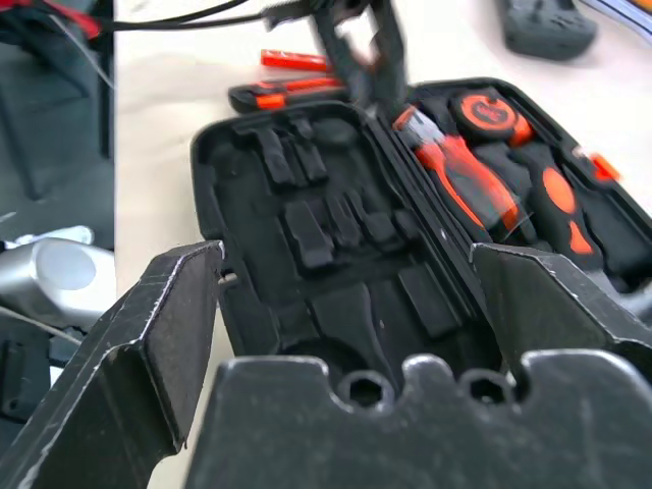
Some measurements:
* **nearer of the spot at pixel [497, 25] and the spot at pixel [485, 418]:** spot at pixel [485, 418]
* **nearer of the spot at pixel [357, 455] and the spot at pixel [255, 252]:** spot at pixel [357, 455]
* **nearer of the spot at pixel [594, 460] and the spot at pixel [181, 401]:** spot at pixel [594, 460]
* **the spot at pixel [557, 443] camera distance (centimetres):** 4.1
